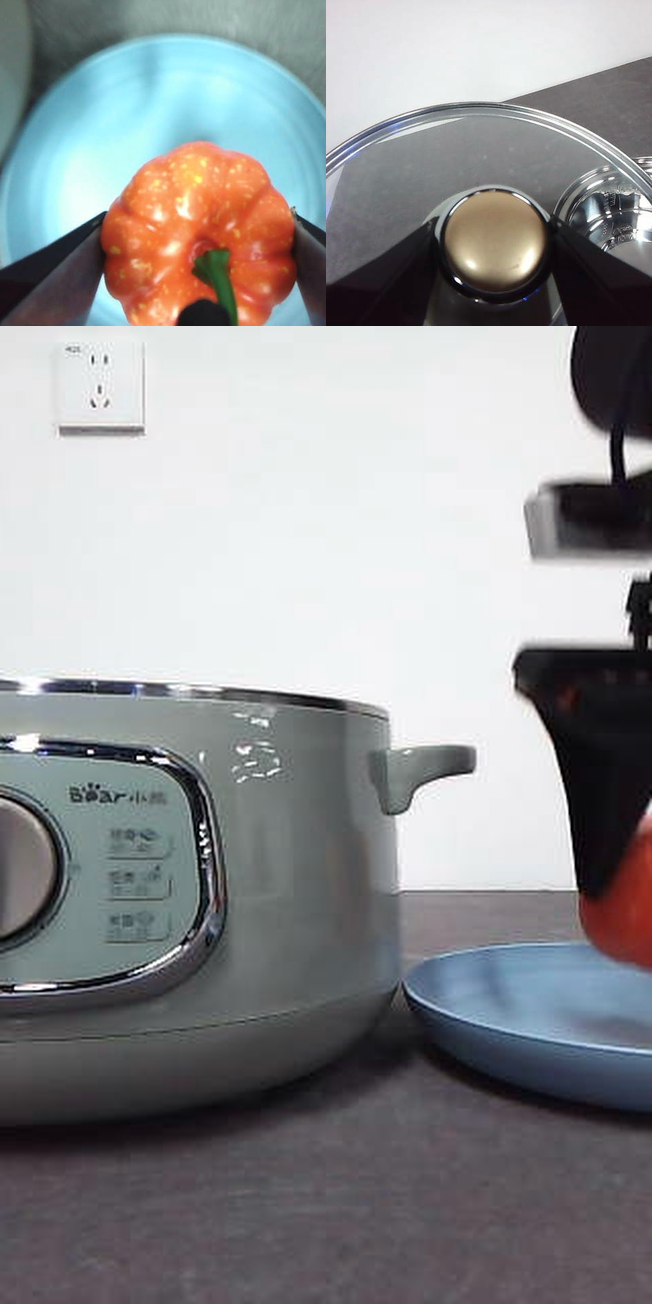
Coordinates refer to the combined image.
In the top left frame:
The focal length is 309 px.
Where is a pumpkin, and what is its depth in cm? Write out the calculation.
Location: (199, 230)
Endpoints: (101, 233), (293, 233)
Size in pixels = 293 - 101 = 192 px
Real size ≈ 6.8 cm
Distance = focal length × real size / size in pixels = 309 × 6.8 / 192 = 10.9 cm
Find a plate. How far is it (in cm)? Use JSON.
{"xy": [70, 154], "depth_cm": 19.7}
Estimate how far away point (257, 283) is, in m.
0.103
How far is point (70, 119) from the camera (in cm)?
19.2
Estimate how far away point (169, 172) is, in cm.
10.8
